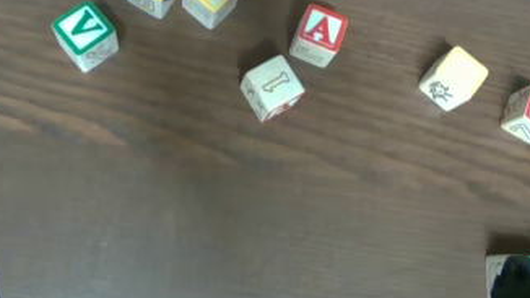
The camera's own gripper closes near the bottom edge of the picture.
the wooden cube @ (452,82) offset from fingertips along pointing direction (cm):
26.3
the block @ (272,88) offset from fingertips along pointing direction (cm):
24.2
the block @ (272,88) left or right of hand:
right
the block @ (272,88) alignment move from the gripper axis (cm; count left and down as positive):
-2.0, 7.3
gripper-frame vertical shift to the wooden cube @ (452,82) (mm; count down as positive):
78
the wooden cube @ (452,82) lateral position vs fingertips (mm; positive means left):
-146
